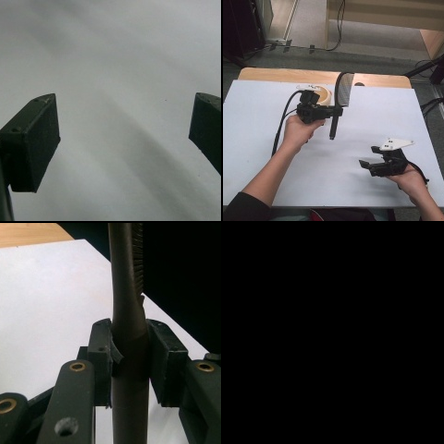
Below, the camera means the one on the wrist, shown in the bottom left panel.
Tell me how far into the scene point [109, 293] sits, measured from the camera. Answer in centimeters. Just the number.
40.1
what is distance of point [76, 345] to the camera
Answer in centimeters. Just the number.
28.0
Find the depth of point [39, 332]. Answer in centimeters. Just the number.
26.0
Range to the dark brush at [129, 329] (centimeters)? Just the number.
9.2
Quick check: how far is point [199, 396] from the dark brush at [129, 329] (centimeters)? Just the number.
4.1
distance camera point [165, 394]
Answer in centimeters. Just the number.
8.4
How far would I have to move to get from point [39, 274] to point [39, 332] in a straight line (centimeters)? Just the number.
12.4
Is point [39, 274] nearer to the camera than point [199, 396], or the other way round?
point [199, 396]
